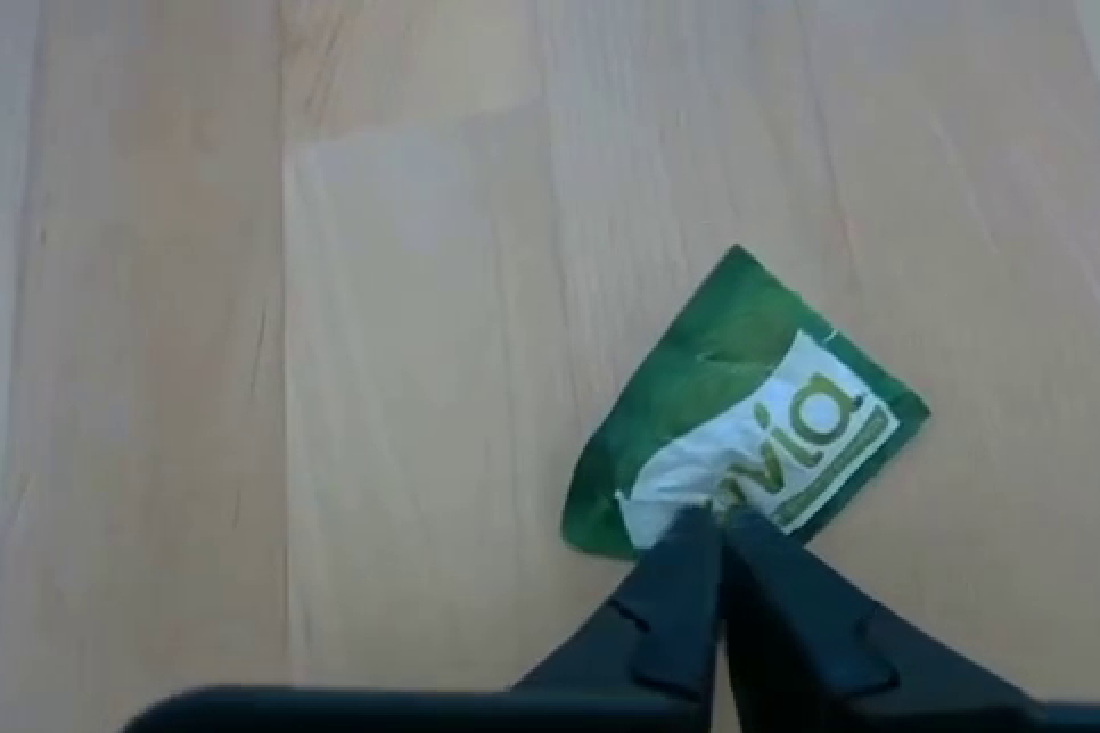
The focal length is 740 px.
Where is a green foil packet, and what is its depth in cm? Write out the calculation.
Position in the image: (773, 374)
Edges: (634, 377), (817, 531)
Span in pixels = √((817 - 634)² + (531 - 377)²) = 239 px
True span ≈ 3.6 cm
Distance from the camera = focal length × true span / span in pixels = 740 × 3.6 / 239 = 11.1 cm
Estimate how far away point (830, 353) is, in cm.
11.3
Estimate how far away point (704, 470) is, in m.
0.11
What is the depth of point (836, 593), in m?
0.08
